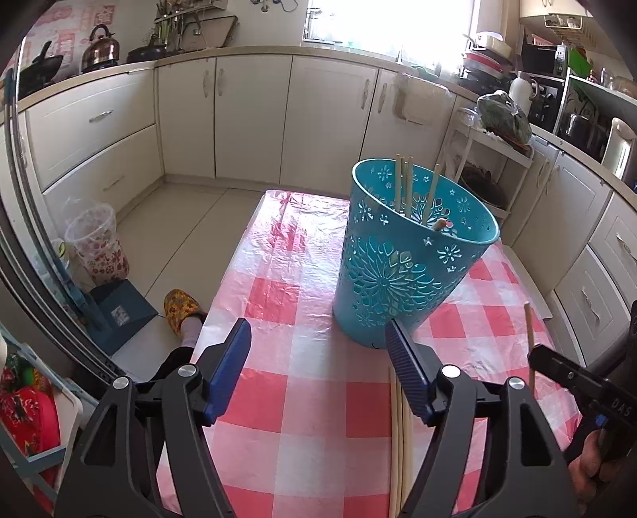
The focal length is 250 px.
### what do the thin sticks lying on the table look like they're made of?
they look like they're made of wood or bamboo.

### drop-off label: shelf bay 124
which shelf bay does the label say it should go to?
shelf bay 124

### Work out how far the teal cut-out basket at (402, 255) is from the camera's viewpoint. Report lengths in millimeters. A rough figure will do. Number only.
152

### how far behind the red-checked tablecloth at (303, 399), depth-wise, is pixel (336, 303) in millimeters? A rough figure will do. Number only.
60

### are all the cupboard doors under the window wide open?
no, they're all shut.

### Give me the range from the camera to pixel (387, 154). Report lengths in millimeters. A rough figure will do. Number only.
1038

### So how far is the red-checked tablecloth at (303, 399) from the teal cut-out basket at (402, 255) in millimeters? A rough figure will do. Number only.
148

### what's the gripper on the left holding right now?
nothing, its jaws are open and empty.

